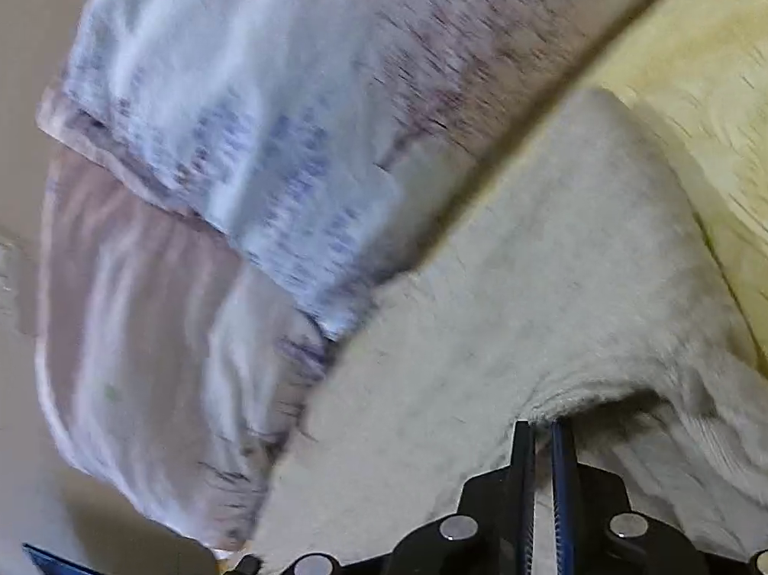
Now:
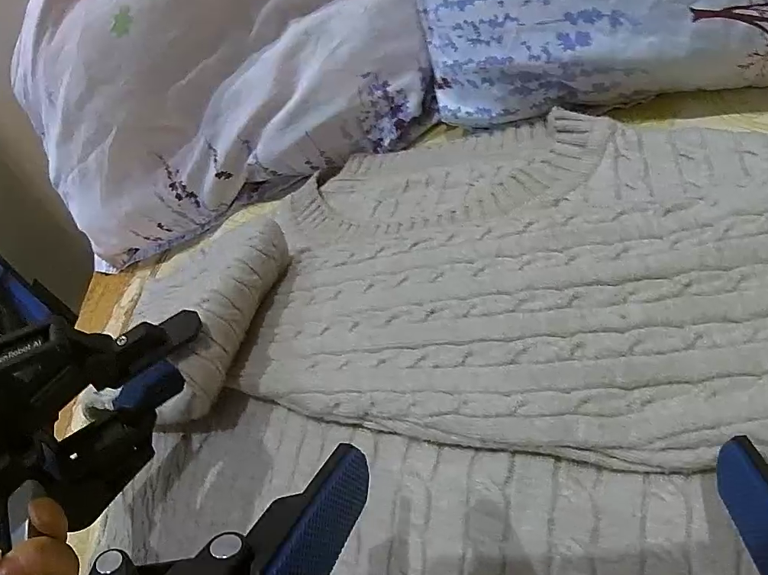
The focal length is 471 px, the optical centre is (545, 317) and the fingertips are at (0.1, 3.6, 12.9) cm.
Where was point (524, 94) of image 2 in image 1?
[354, 295]
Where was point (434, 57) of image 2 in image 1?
[299, 303]
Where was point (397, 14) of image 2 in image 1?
[262, 288]
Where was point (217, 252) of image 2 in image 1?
[280, 504]
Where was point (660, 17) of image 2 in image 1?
[371, 188]
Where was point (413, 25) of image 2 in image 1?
[276, 288]
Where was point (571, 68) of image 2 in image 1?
[358, 263]
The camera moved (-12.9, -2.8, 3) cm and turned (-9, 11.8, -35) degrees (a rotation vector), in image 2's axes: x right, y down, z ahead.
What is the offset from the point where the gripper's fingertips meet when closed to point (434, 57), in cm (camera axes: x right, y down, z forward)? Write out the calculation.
In image 1: (299, 303)
Lens distortion: too large to triangulate
Depth by eye ≈ 24.3 cm
Right of the camera ≈ -6.6 cm
Down from the camera ≈ -15.4 cm
From the fingertips = (right, down, depth) - fingertips = (-6.6, -15.4, 24.3) - (0.1, 3.6, 12.9) = (-6.7, -19.0, 11.4) cm
Between the fingers? no
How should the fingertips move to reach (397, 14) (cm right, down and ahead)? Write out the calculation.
In image 1: (262, 288)
Lens distortion: too large to triangulate
Depth by eye ≈ 23.6 cm
Right of the camera ≈ -9.1 cm
Down from the camera ≈ -18.7 cm
From the fingertips = (right, down, depth) - fingertips = (-9.1, -18.7, 23.6) - (0.1, 3.6, 12.9) = (-9.2, -22.3, 10.7) cm
Between the fingers? no
